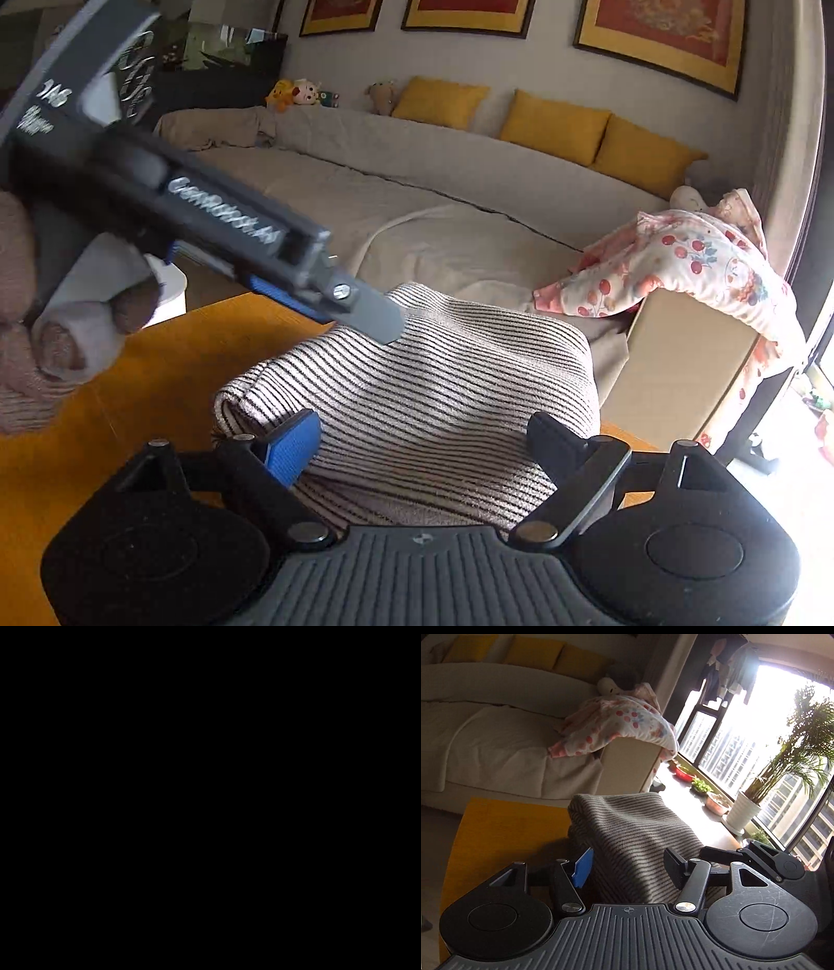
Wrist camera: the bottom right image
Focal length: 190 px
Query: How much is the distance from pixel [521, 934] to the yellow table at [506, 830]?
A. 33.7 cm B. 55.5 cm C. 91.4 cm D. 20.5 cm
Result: D
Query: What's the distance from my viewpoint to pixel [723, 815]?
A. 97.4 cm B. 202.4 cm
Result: B
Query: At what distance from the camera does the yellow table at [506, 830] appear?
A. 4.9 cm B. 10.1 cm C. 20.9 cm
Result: C
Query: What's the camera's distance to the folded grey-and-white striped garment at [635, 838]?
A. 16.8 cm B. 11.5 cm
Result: A
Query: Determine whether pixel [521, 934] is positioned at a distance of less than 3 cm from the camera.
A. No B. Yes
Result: A
